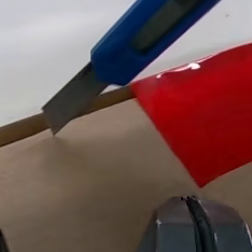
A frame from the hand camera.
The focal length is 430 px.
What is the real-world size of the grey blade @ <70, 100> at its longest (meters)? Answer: 0.022 m
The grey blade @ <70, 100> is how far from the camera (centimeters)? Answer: 12.9 cm
